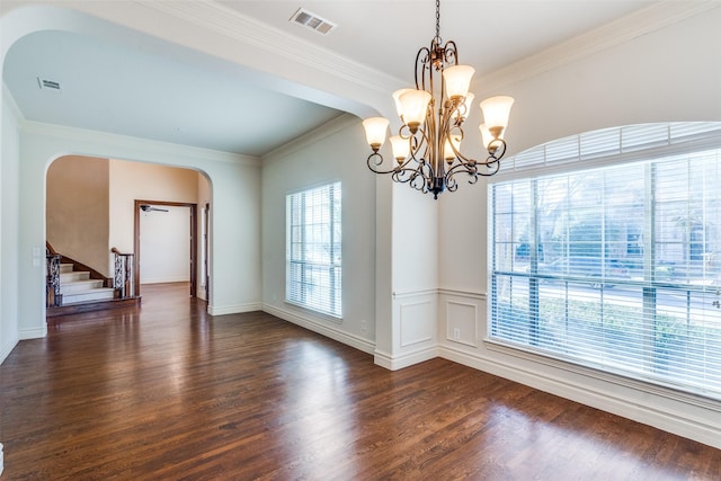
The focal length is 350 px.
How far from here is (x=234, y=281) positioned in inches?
274

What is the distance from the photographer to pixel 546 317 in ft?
11.1

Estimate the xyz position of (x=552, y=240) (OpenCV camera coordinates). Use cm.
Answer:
(183, 0, 334)

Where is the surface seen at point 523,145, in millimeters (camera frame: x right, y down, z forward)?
(1598, -929, 3439)

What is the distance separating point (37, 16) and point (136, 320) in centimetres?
549

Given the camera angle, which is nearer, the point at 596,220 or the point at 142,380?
the point at 596,220

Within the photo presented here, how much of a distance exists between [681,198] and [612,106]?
895 millimetres

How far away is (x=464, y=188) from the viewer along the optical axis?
3.98 meters

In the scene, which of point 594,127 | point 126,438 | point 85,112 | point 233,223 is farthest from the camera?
point 233,223

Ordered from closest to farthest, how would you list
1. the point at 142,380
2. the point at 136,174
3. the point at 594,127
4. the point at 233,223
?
the point at 594,127 → the point at 142,380 → the point at 233,223 → the point at 136,174

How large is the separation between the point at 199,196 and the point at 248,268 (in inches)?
121

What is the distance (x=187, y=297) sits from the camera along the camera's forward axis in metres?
8.85

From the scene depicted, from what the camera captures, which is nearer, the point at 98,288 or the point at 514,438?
the point at 514,438

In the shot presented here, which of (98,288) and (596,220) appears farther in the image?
(98,288)

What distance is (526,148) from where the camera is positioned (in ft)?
11.2

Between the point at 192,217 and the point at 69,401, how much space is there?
21.6 ft

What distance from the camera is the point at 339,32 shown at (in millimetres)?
2881

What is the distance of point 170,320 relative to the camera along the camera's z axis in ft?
20.8

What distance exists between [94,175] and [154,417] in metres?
7.69

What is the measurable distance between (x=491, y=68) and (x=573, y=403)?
324cm

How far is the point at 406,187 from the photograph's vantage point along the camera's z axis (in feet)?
13.1

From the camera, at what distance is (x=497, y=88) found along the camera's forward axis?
3.66 m

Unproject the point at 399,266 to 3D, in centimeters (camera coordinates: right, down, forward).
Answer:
(44, 29, 395)
